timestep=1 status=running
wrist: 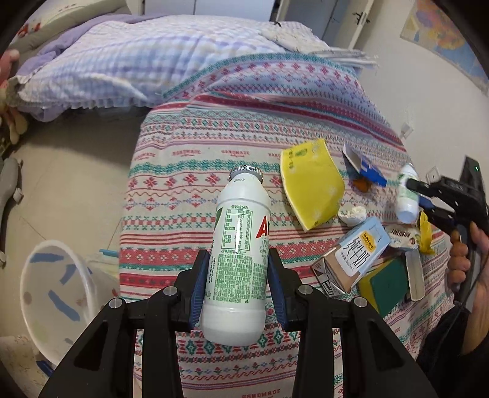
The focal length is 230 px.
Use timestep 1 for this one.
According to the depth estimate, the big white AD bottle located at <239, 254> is 0.094 m from the camera.
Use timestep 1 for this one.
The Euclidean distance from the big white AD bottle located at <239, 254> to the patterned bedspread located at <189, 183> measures 0.157 m.
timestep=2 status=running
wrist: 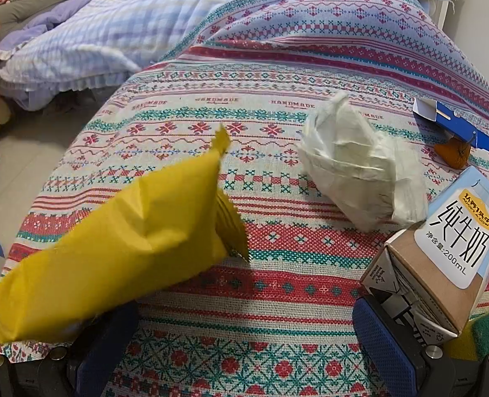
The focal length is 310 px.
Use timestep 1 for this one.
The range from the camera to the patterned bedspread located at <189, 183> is 0.229 m.
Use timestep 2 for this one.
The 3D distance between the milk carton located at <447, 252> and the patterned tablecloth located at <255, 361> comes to 0.092 m.
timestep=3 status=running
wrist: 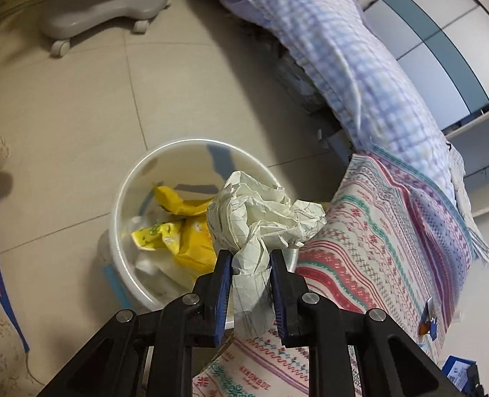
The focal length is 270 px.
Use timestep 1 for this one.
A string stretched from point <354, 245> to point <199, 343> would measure 0.195 m.
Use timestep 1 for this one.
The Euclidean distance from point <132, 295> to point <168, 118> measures 0.284 m.
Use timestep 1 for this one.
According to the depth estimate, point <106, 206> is 0.512 m from the camera.
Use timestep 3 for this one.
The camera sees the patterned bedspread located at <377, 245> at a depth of 0.297 m.
